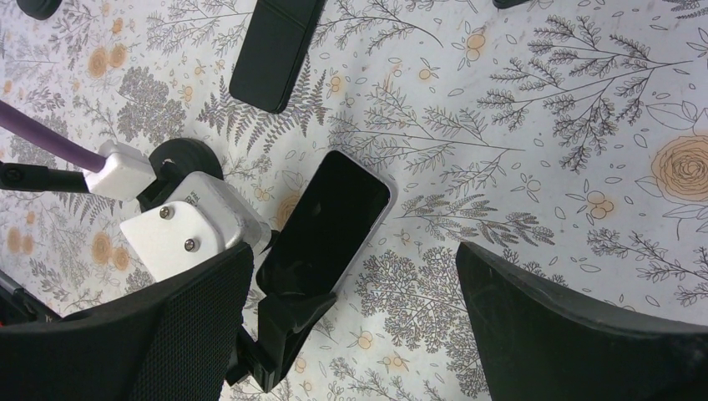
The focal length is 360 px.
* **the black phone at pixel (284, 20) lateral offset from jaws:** Left 6.7 centimeters.
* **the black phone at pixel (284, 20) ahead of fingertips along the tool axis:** 25.9 centimeters.
